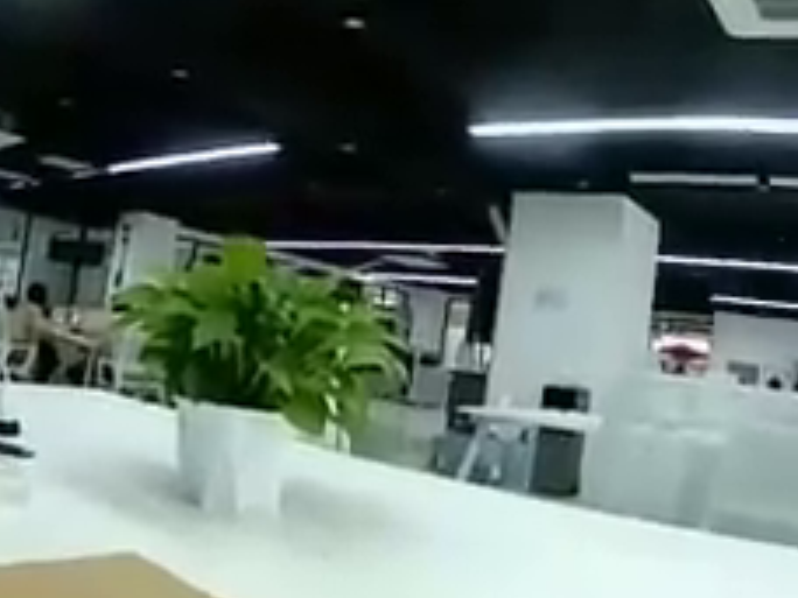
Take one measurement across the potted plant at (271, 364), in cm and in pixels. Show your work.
Real size ≈ 27.7 cm
Edges: (179, 410), (380, 312)
Size in pixels = √((380 - 179)² + (410 - 312)²) = 224 px
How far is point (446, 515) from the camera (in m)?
1.011
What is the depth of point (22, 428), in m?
1.099
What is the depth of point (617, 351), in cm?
525.0
